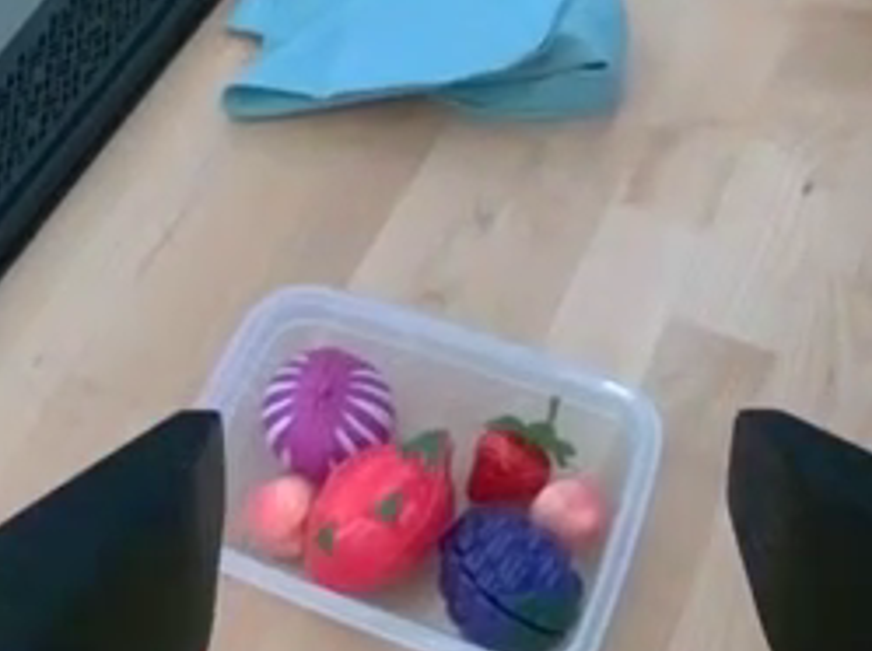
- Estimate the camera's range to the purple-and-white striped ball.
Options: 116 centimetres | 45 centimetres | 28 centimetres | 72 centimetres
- 45 centimetres
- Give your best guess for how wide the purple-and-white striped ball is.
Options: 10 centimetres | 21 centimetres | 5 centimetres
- 5 centimetres
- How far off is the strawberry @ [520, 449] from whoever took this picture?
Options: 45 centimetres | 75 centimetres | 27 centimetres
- 45 centimetres
